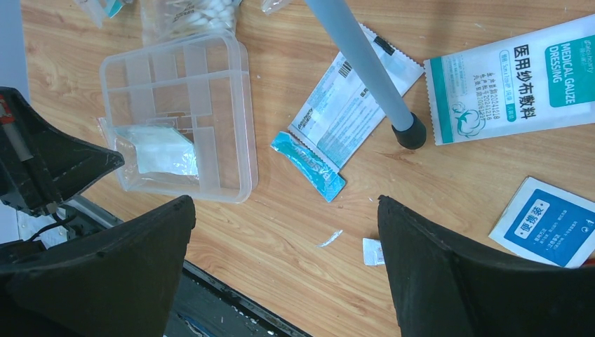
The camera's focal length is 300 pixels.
Aligning the TCP with the teal packet near [325, 179] requires a shift to the right.
To reach the white packet near [511, 87], the hand has to go right.
